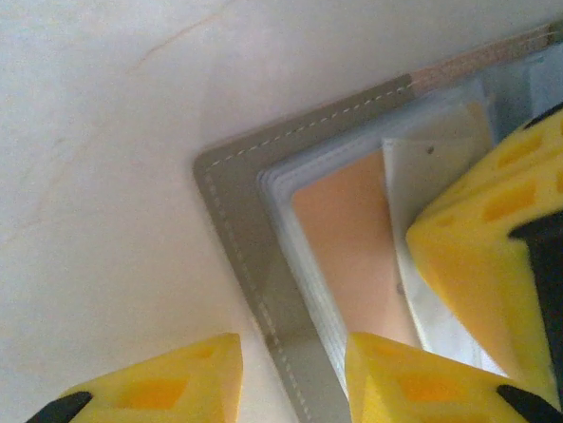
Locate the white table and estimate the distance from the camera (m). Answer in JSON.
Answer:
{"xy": [88, 126], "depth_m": 0.076}

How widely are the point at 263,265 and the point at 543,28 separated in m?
0.103

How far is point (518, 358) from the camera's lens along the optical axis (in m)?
0.069

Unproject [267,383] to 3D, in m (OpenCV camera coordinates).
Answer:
(-0.004, 0.050, 0.108)

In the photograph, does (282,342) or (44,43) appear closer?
(44,43)

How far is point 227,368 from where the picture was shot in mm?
77

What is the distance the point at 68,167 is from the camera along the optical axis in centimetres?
7.7

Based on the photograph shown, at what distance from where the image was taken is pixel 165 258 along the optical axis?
8.9 cm

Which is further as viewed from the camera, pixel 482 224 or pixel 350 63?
pixel 350 63

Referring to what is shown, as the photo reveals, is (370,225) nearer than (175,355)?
No

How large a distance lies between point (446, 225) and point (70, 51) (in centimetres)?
8.4

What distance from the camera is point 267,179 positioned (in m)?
0.088

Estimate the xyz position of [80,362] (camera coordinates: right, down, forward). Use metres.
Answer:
(-0.048, 0.036, 0.090)

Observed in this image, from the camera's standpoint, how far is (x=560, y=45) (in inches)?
4.10

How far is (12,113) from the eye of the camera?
7.2cm

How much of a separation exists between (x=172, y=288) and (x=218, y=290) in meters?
0.011

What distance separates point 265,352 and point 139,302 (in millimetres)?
37

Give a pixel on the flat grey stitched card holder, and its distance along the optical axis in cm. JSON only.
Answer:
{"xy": [234, 213], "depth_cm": 9.0}

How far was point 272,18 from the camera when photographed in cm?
8.1
